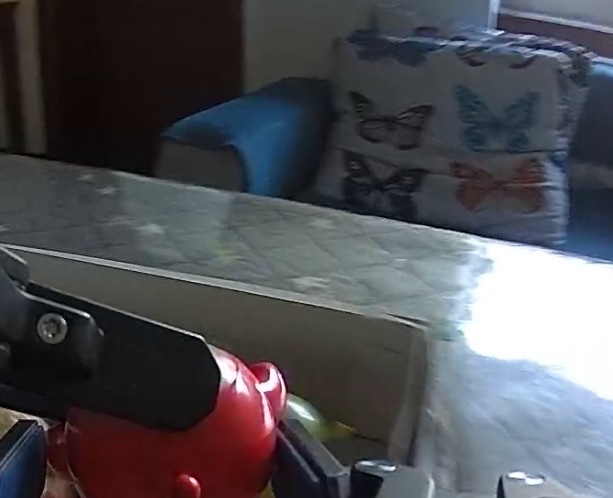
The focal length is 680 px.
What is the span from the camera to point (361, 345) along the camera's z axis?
322 millimetres

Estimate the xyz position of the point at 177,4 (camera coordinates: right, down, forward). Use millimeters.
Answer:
(-444, -904, 2362)

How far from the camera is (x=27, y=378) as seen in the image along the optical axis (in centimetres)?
10.8

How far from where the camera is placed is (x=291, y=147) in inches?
62.14

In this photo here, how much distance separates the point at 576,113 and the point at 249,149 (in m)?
0.865

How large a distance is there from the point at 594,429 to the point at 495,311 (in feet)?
0.454

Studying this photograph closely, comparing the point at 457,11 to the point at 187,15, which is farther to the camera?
the point at 187,15

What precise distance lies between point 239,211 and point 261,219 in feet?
0.080

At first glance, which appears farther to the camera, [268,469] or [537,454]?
[537,454]

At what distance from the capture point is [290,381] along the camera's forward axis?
1.104 ft

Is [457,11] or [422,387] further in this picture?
[457,11]

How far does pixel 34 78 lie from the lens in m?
2.466

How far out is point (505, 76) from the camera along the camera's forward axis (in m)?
1.575

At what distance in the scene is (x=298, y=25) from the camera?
206.9 centimetres

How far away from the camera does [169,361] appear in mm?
116

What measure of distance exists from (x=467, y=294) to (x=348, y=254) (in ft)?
0.350

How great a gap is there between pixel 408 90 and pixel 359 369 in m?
1.409

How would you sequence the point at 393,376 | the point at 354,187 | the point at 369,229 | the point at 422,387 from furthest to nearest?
the point at 354,187 → the point at 369,229 → the point at 393,376 → the point at 422,387

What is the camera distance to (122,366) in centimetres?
11.0

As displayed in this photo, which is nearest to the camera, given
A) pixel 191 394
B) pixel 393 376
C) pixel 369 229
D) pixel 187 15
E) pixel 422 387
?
pixel 191 394

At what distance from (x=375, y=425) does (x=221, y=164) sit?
1.087m

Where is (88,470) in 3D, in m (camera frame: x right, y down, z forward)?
(-0.040, 0.042, 0.118)

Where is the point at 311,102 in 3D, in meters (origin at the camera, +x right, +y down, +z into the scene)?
(0.020, -0.372, 1.714)
